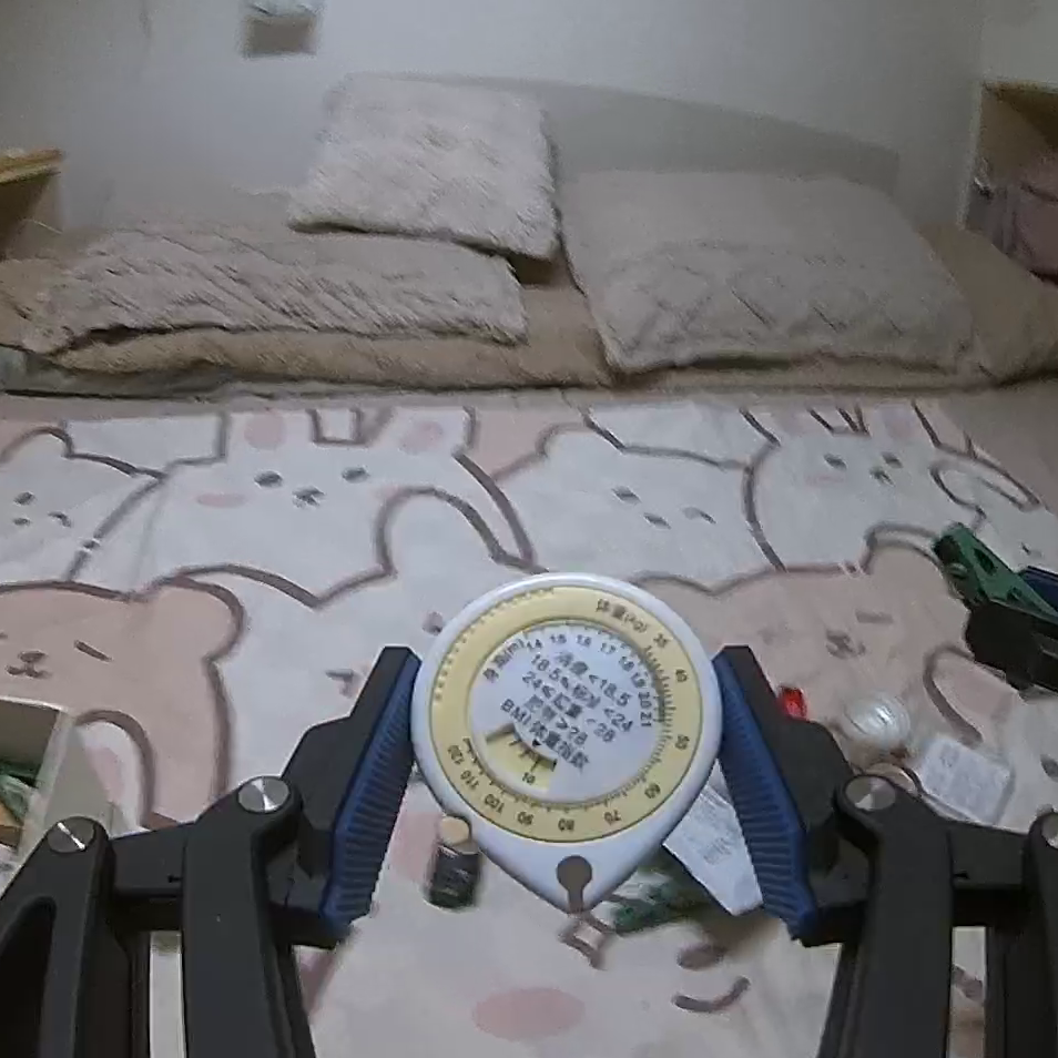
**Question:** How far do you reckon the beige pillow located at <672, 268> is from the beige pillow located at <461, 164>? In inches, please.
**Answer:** 13.4

